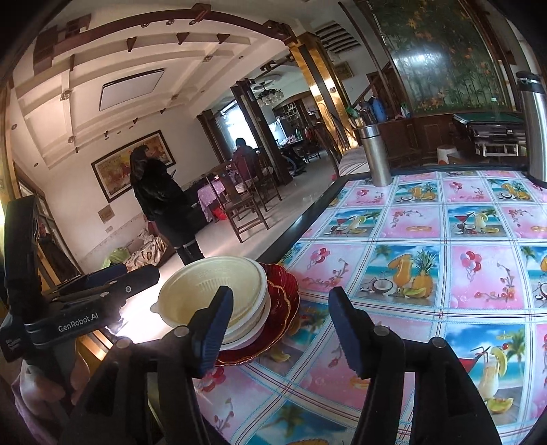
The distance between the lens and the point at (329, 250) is 416 millimeters.
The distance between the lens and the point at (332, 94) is 2680 millimeters.
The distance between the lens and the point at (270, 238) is 2441 millimeters.
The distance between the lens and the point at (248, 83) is 3534 millimeters.
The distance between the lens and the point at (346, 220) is 494 millimeters.
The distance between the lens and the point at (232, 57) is 2790 millimeters.
